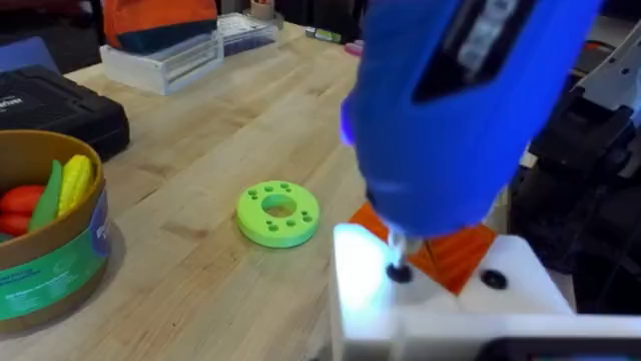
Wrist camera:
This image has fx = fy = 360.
[INFO] range to the point at (x=185, y=123): 52.5 cm
[INFO] greater camera distance (the point at (x=28, y=246), the point at (x=188, y=146)): the point at (x=188, y=146)
[INFO] the point at (x=24, y=139) observed depth: 29.8 cm
[INFO] the point at (x=22, y=262) depth value: 22.5 cm
[INFO] the point at (x=143, y=230) distance from lens: 36.1 cm
